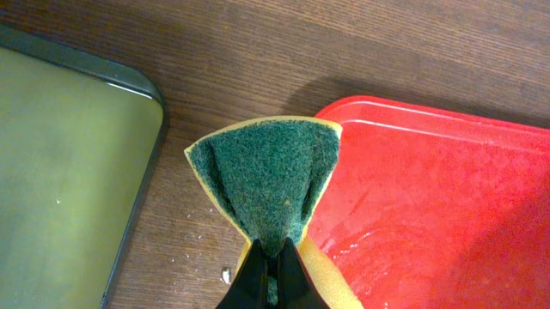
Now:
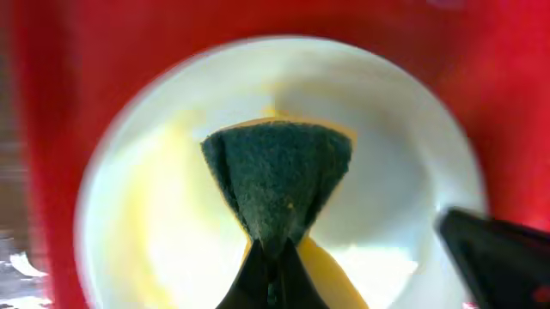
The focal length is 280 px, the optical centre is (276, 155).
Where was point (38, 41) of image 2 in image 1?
hidden
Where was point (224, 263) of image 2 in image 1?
out of view
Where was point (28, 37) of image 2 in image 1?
hidden
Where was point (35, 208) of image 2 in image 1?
out of view
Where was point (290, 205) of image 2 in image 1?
moved
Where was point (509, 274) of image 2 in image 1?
out of view
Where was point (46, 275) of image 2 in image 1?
out of view
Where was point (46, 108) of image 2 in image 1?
hidden
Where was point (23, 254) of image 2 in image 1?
out of view
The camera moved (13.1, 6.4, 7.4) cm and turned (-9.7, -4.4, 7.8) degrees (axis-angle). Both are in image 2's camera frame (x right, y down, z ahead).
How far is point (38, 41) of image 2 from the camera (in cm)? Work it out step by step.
Match in image 1: hidden, so can't triangulate
Depth by eye ≈ 13.0 cm
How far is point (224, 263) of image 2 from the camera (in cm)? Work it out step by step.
Match in image 1: out of view, so can't triangulate
Depth by eye ≈ 15.0 cm
